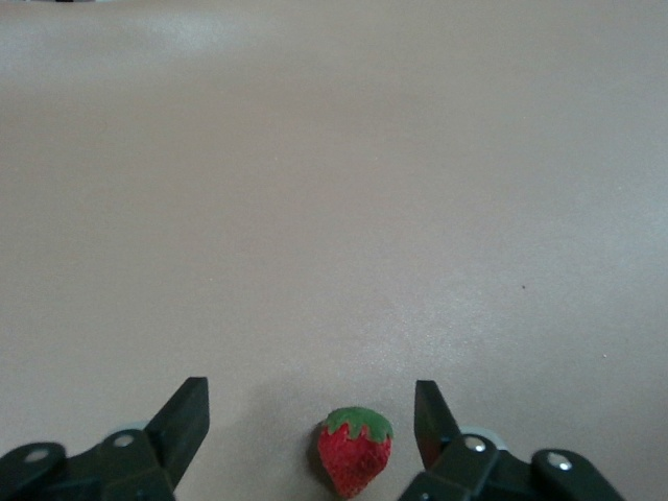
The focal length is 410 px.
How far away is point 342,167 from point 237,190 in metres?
0.068

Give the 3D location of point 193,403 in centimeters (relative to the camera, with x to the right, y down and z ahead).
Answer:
(-4.9, 5.1, 13.8)

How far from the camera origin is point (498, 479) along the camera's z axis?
0.100m

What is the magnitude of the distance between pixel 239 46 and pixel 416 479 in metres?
0.301

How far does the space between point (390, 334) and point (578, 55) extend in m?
0.327

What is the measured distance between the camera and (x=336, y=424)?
0.166 meters

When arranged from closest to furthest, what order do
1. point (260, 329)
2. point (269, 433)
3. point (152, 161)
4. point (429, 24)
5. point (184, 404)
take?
1. point (184, 404)
2. point (269, 433)
3. point (260, 329)
4. point (152, 161)
5. point (429, 24)

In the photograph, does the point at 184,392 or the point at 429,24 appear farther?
the point at 429,24

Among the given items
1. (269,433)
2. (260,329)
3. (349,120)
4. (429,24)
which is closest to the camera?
(269,433)

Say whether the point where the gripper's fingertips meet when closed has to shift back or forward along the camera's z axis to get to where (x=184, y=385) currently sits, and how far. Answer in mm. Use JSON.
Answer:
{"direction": "back", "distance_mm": 21}

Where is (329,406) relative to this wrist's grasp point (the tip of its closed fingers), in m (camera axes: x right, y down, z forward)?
(0.007, 0.010, 0.027)

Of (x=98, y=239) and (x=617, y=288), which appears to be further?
(x=617, y=288)

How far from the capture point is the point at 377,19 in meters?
0.335

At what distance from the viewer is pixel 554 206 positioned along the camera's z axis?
0.272 metres

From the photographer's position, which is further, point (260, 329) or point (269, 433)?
point (260, 329)

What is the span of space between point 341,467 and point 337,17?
0.325 meters

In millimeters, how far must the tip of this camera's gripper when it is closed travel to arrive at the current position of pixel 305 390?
29

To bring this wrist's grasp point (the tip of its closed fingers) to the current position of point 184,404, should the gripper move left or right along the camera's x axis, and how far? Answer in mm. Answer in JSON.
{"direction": "left", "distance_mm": 40}

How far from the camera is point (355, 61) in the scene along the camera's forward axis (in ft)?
1.006

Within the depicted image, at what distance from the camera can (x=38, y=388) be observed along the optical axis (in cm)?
17.5

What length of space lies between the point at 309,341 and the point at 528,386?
0.117 m

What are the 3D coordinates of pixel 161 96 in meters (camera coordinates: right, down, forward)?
(-0.114, -0.103, 0.261)

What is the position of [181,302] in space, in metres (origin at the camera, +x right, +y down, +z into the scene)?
(-0.078, 0.024, 0.203)

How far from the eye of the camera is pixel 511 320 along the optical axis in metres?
0.227

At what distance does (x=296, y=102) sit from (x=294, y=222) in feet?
0.316

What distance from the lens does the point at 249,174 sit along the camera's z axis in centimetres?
24.4

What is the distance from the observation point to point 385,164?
0.265 meters
